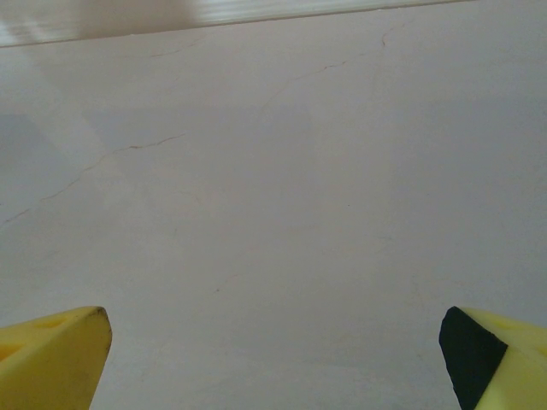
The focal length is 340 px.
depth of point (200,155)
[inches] 10 in
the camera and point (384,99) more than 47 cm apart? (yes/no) No
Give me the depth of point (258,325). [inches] 7 in
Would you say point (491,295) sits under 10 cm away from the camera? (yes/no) No
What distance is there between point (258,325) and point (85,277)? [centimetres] 12 cm
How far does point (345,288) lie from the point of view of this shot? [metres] 0.17 m
